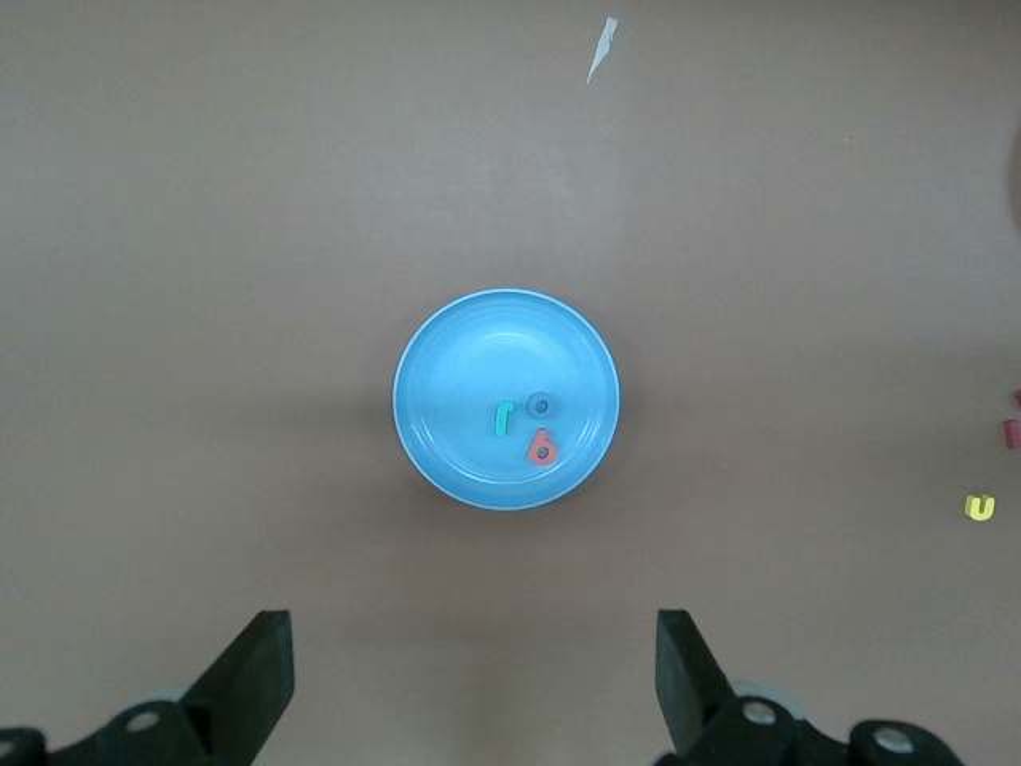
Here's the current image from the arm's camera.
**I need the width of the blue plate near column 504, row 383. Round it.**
20 cm

